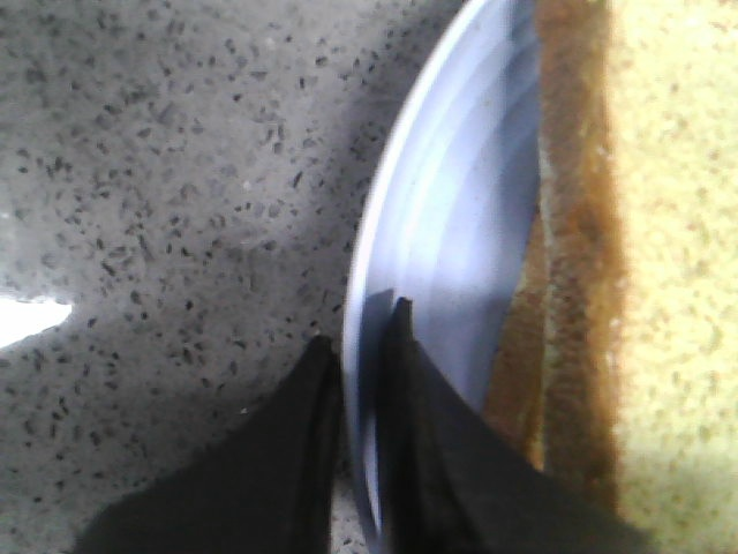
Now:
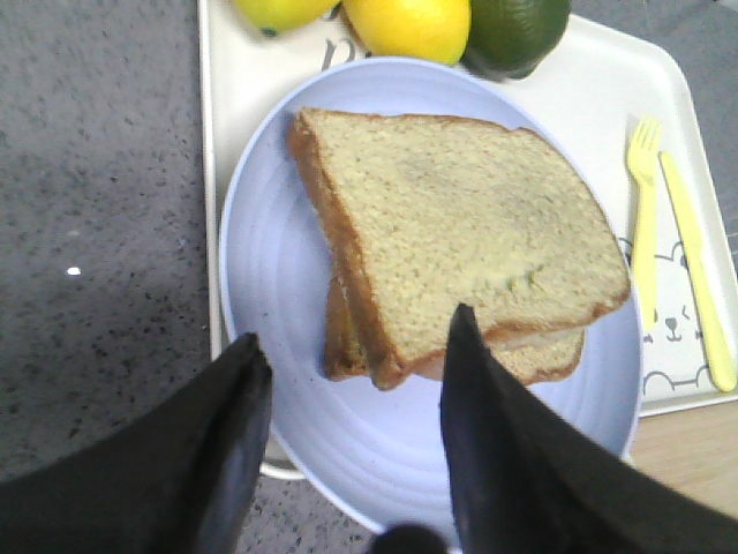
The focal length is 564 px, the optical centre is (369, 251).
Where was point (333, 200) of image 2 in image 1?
moved
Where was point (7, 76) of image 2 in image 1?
out of view
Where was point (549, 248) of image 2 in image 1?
out of view
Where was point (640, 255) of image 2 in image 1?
out of view
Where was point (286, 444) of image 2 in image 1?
out of view
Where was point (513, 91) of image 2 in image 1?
out of view
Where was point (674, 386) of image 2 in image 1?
out of view
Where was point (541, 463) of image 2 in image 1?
on the gripper
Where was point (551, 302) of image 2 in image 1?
out of view
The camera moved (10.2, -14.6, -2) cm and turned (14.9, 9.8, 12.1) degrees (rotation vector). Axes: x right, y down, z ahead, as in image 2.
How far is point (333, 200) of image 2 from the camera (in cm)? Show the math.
In image 1: it moved, so can't triangulate
Depth by eye ≈ 21.0 cm
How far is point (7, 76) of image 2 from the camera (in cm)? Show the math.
In image 1: out of view, so can't triangulate
Depth by eye ≈ 21.6 cm
